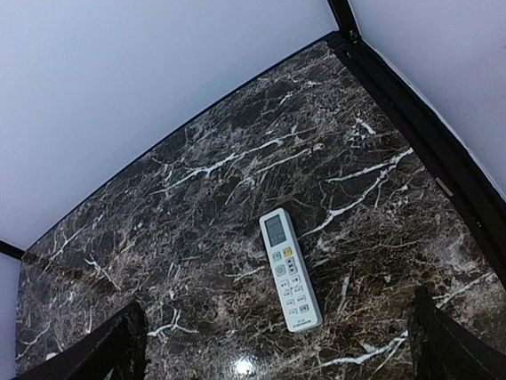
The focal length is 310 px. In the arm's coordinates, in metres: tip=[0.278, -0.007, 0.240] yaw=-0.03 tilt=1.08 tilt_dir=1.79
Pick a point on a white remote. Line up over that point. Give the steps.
White remote: at (299, 303)
Where the gripper would land: (373, 330)
Offset right in the image ≈ -0.075 m
Offset up in the image ≈ 0.036 m
Image right, in the arm's axes = (cos(yaw), sin(yaw)) = (cos(-0.03), sin(-0.03)) = (1.000, -0.030)
Image up, in the arm's axes = (-sin(yaw), cos(yaw)) = (0.030, 1.000)
Move = offset right * image right + offset up * image up = -0.075 * (1.000, -0.030) + 0.036 * (0.030, 1.000) = (-0.074, 0.038) m
Target = tip + move = (0.278, -0.007) + (-0.074, 0.038) = (0.204, 0.031) m
Distance to move = sqrt((-0.074)^2 + 0.038^2) = 0.083 m
Lined up to begin with (within 0.02 m)? 0.083 >= 0.02, so no
